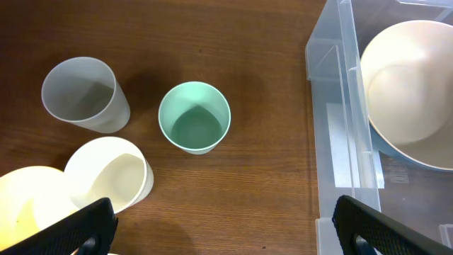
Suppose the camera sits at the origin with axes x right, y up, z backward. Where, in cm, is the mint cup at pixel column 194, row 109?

(-4.5, 2.6, -31.6)

